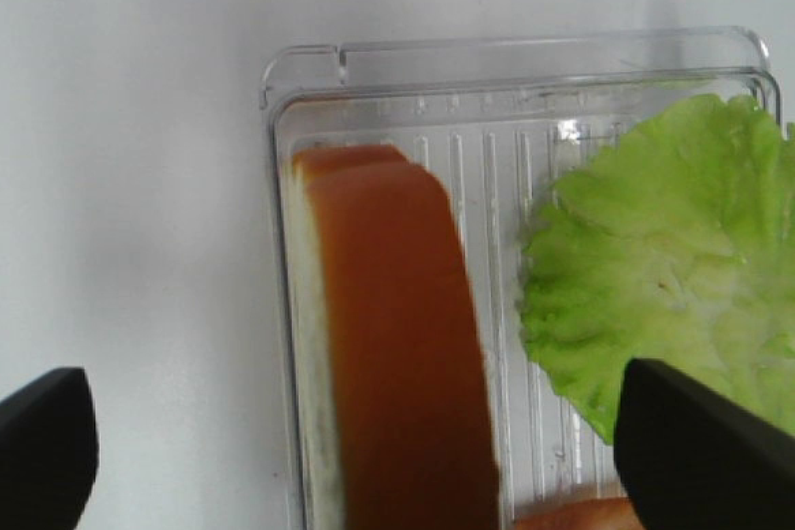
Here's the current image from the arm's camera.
- Would the bread slice at column 393, row 406 take up less of the picture if it were relocated to the lettuce at column 660, row 251's position?
- Yes.
- If a sheet were pulled sideways across the picture so it covered the lettuce at column 660, row 251 before the bread slice at column 393, row 406, which side would it come from, left or right?
- Right.
- Looking at this photo, which side of the bread slice at column 393, row 406 holds the lettuce at column 660, row 251, left or right?
- Right.
- Suppose both were swapped for identical balls at the same spots. Which ball would appear tinier, the bread slice at column 393, row 406 or the lettuce at column 660, row 251?
- The lettuce.
